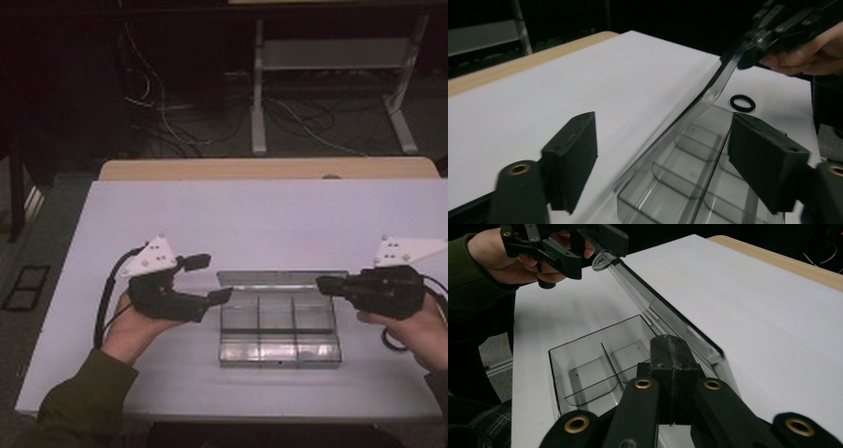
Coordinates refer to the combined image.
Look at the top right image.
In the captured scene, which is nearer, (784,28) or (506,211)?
(506,211)

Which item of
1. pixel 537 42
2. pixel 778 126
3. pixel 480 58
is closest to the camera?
pixel 778 126

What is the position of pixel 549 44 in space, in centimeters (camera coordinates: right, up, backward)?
(-98.7, 69.9, -207.6)

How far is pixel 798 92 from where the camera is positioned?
16.68 inches

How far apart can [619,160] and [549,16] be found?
7.194 feet

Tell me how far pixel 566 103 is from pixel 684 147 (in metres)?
0.20

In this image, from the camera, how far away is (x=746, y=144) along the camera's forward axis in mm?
83

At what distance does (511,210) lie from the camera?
49 mm

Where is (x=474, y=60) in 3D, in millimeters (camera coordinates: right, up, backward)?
(-1391, 422, -1630)

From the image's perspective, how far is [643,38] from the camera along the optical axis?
591mm

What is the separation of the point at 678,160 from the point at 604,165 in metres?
0.09

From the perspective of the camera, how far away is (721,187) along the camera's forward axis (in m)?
0.23

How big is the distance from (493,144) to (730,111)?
344mm

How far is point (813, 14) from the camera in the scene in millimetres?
198

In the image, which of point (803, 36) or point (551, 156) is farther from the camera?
point (803, 36)

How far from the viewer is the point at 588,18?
2.31 metres

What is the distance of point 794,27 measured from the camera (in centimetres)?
20.0
